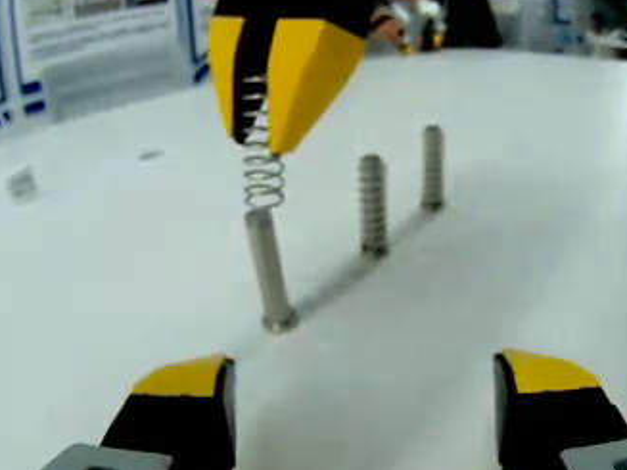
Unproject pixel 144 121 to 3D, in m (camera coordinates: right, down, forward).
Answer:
(-0.313, -0.195, 0.679)

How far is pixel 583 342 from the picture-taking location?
0.481ft

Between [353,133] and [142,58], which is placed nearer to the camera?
[353,133]

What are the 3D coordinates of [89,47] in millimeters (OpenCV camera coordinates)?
(-1165, -882, 1669)

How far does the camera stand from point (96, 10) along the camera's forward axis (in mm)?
1614

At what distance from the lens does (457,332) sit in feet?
0.559

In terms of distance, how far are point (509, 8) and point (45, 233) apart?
2.547m

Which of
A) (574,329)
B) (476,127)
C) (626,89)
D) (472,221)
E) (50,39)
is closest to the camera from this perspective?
(574,329)

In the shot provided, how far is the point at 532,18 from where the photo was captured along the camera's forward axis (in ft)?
6.145

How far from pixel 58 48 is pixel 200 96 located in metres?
1.352

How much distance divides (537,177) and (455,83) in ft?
1.647

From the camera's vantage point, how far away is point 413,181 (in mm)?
325

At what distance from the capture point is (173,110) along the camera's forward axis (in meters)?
0.758

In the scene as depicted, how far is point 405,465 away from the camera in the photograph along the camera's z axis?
119mm

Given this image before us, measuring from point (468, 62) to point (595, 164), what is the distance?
865mm

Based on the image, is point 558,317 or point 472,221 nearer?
point 558,317

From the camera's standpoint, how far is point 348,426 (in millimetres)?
137
